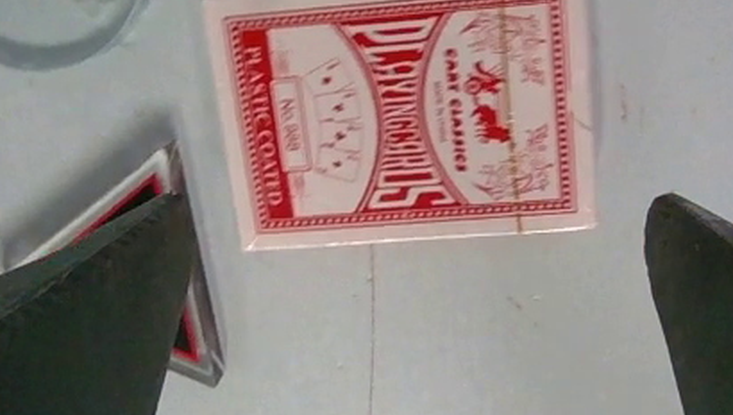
does the spot at pixel 526,199 sit further than 0.11 m away from the lens
Answer:
Yes.
how far away is the spot at pixel 578,158 from the camera in this shot
Answer:
~0.181 m.
Is the spot at pixel 134,376 farther from the camera than the spot at pixel 149,167, or is it the other way around?
Answer:
The spot at pixel 149,167.
What's the straight distance from the spot at pixel 210,271 over to the spot at pixel 134,376?
Answer:
~0.097 m.
What's the range from the camera to the spot at pixel 311,238?
Answer:
~0.199 m.
